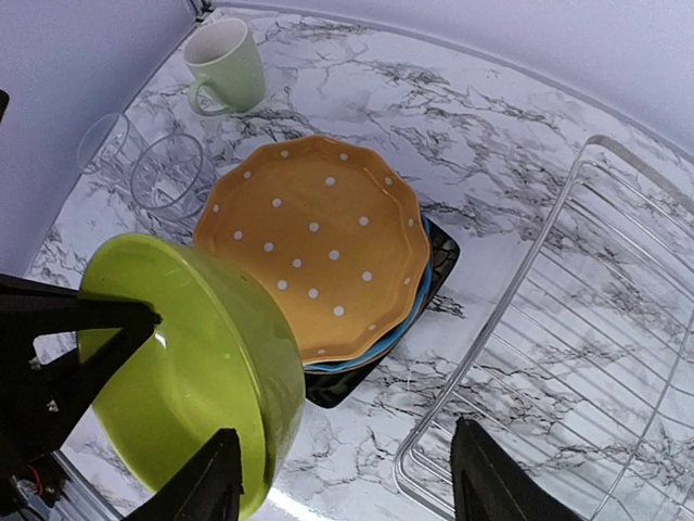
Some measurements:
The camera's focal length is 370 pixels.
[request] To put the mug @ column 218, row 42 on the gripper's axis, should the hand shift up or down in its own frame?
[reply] up
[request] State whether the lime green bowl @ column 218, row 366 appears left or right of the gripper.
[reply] left
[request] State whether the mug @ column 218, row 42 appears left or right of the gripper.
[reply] left
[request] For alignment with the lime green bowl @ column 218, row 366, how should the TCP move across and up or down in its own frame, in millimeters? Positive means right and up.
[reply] [-58, -31]
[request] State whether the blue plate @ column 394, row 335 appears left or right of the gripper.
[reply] right
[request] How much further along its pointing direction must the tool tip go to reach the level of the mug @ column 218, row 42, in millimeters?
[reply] 398
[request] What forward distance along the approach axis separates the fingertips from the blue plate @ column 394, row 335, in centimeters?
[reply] 16.6
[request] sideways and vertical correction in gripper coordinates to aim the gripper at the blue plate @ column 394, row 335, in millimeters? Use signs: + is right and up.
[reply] [41, -93]
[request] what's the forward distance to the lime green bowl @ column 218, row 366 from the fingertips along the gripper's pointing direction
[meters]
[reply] 0.063
